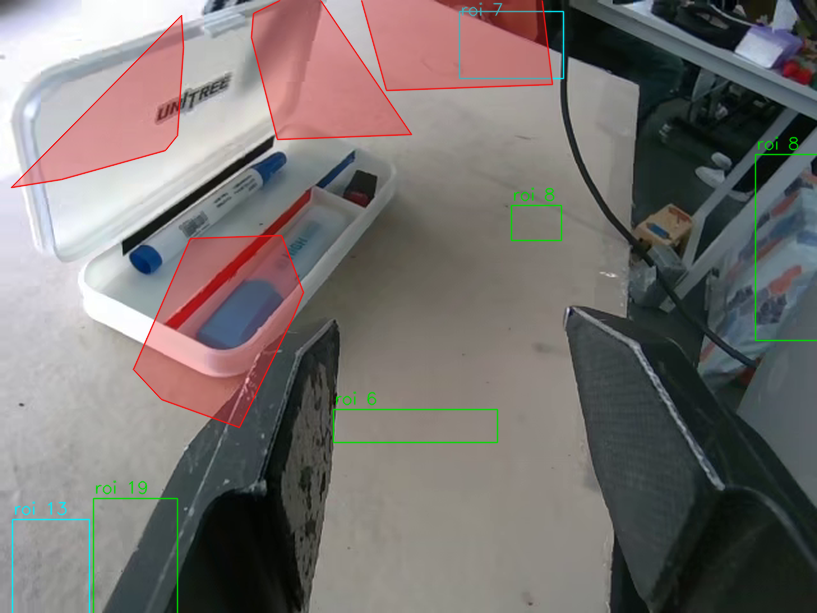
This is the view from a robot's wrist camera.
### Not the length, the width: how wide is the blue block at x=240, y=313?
0.8 in

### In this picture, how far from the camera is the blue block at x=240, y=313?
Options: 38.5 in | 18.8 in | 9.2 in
9.2 in

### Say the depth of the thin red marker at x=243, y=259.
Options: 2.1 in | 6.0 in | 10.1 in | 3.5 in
10.1 in

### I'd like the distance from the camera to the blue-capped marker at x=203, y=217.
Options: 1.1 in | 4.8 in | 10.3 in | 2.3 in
10.3 in

